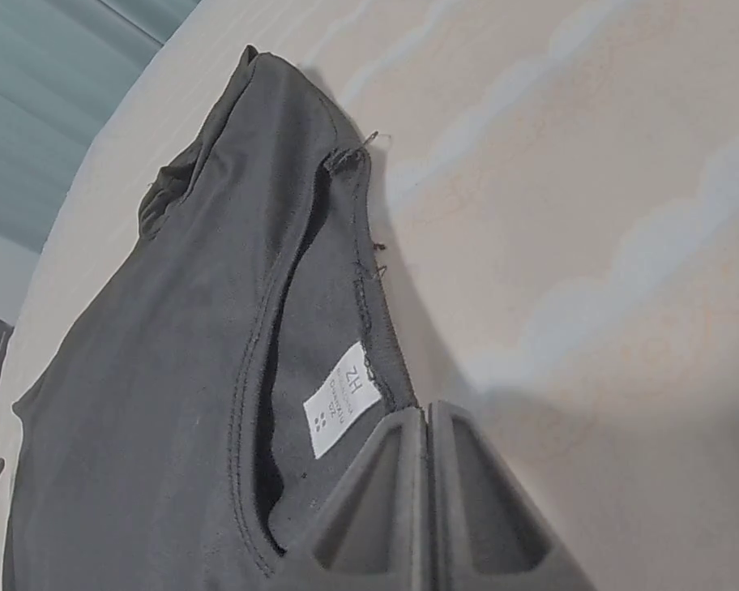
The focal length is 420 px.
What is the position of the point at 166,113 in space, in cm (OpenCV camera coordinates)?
(-28.4, -23.3, 51.1)

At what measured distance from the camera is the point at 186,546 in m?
0.156

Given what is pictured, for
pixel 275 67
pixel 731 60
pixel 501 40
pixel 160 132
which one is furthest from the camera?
pixel 160 132

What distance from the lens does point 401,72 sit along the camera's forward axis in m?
0.170

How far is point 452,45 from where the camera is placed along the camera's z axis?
15.2 centimetres

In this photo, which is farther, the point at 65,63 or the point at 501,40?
the point at 65,63

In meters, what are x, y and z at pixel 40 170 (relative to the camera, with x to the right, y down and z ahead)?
(-1.604, -0.506, 1.697)

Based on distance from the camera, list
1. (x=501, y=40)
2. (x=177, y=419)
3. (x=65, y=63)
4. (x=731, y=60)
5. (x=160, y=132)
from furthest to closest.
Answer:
1. (x=65, y=63)
2. (x=160, y=132)
3. (x=177, y=419)
4. (x=501, y=40)
5. (x=731, y=60)

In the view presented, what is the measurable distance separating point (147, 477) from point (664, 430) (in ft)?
0.704

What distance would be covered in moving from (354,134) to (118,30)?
1.641 meters

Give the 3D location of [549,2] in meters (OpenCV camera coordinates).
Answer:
(0.067, -0.107, 0.123)

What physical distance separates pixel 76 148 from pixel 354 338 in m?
2.107

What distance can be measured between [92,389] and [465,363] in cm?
28.3

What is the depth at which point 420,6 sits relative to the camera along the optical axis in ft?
0.588

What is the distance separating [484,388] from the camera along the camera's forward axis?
4.20 inches

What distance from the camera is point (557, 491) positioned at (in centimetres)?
8.7

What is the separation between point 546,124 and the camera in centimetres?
11.3

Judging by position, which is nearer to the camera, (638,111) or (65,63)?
(638,111)

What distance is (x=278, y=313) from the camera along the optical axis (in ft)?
0.511

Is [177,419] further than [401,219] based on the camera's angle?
Yes

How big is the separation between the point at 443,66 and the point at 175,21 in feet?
5.156

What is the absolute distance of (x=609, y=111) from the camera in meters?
0.099

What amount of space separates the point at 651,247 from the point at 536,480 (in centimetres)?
6.0
